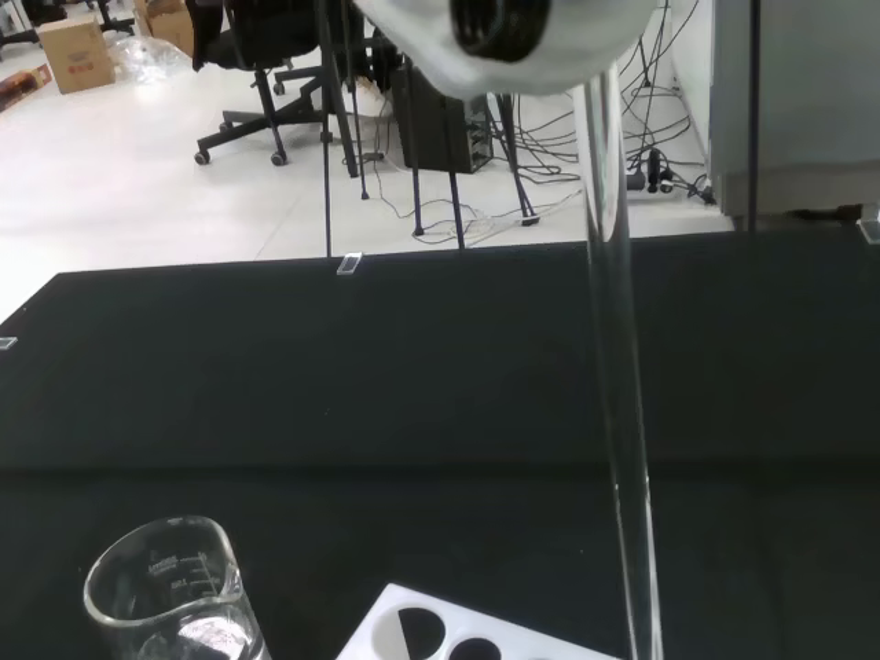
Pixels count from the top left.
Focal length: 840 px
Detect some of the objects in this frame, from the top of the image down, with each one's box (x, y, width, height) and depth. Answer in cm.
black office chair: [186, 0, 172, 177], 312.3 cm
cardboard box: [37, 15, 79, 79], 470.5 cm
clear plastic bag: [109, 36, 83, 48], 486.2 cm
cardboard box: [0, 65, 52, 46], 483.8 cm
black computer tower: [392, 69, 102, 104], 297.5 cm
black tripod: [488, 95, 51, 132], 261.0 cm
glass beaker: [84, 516, 186, 144], 44.0 cm

